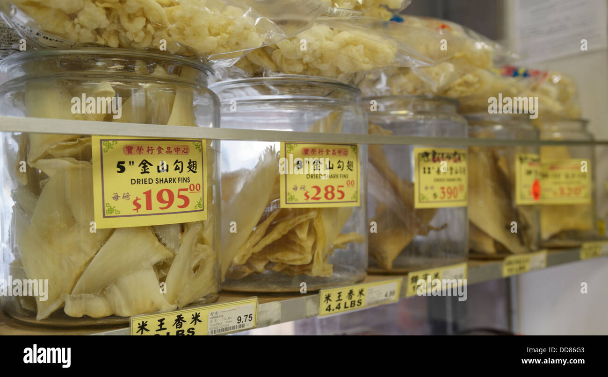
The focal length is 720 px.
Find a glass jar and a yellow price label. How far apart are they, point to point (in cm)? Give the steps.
Glass jar: pixel (265, 206), depth ≈ 78.5 cm
Yellow price label: pixel (200, 319), depth ≈ 70.0 cm
Offset across the image ≈ 12.3 cm
Depth offset = 78.5 - 70.0 = 8.5 cm
Distance = √(offset across the image² + depth offset²) = √(12.3² + 8.5²) = 15.0 cm
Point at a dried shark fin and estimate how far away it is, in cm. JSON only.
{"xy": [248, 206], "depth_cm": 78.4}
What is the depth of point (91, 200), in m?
0.66
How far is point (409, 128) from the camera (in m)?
0.95
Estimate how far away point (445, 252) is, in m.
0.95
